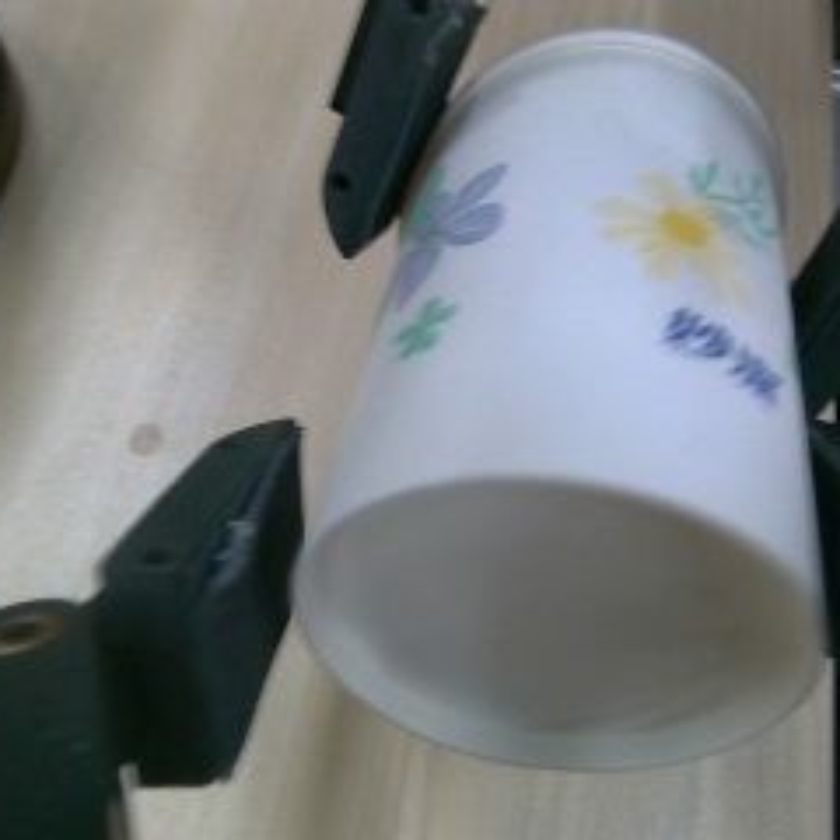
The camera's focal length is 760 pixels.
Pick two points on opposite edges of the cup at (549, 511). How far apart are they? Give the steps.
Actual size ≈ 9.9 cm
Edge pixels: (505, 60), (575, 766)
Size in the image = sqrt((575 - 505)^2 + (766 - 60)^2) = 709 px
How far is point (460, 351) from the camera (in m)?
0.075
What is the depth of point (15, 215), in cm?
16.1
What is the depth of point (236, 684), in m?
0.074
